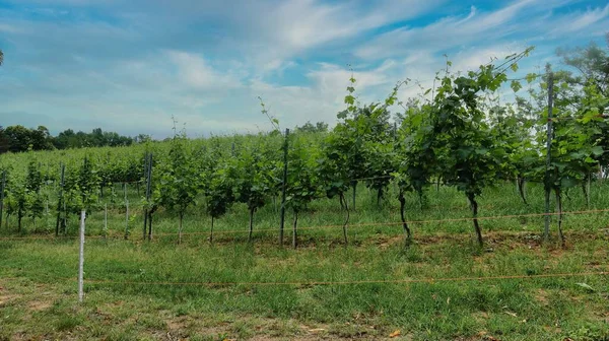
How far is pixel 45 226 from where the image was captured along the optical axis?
12375mm

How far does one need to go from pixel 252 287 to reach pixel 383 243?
8.96ft

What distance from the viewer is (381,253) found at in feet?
20.5

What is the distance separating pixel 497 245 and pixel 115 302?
17.6 ft

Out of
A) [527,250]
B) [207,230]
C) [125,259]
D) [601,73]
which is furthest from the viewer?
[601,73]

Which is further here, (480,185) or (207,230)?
(207,230)

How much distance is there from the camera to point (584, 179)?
670 cm

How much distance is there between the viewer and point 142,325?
13.7 ft

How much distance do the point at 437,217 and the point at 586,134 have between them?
9.49 ft

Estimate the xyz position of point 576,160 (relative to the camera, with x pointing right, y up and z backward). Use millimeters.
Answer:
(3798, 135, -5770)

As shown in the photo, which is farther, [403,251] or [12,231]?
[12,231]

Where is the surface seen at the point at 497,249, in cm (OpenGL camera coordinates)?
(281, -115, -600)

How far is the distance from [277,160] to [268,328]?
4772 millimetres

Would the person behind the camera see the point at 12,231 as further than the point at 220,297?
Yes

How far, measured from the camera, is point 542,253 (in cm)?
562

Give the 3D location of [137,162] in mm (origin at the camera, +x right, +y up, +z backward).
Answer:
(-7293, 333, -18016)

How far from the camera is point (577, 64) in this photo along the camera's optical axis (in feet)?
67.5

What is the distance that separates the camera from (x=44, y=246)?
29.9ft

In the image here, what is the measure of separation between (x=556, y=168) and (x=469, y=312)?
3.10 metres

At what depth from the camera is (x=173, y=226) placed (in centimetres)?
1052

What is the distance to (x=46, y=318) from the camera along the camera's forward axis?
4.48 m

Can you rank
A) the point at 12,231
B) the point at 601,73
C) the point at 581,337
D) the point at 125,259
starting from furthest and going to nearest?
1. the point at 601,73
2. the point at 12,231
3. the point at 125,259
4. the point at 581,337

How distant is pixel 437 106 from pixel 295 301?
3442 mm
